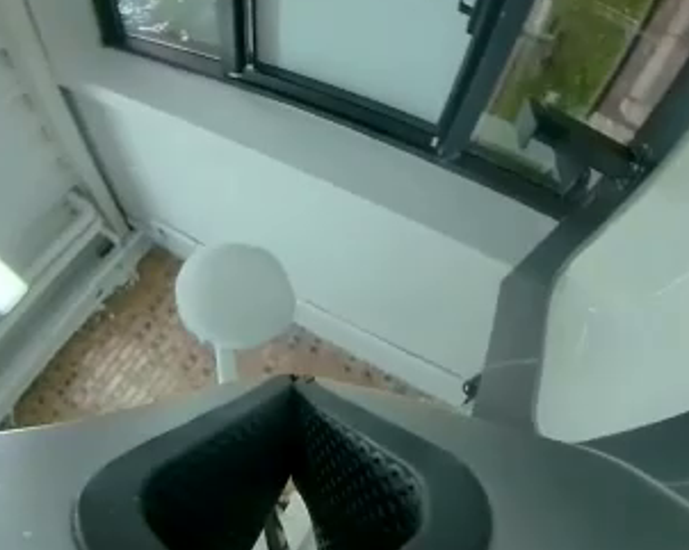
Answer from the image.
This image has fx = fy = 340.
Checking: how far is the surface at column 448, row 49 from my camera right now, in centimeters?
113.5 cm

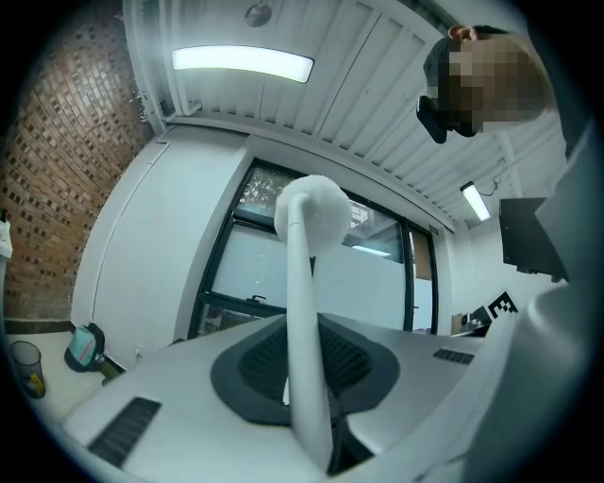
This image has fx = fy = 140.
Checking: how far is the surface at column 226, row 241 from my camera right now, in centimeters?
177.1 cm

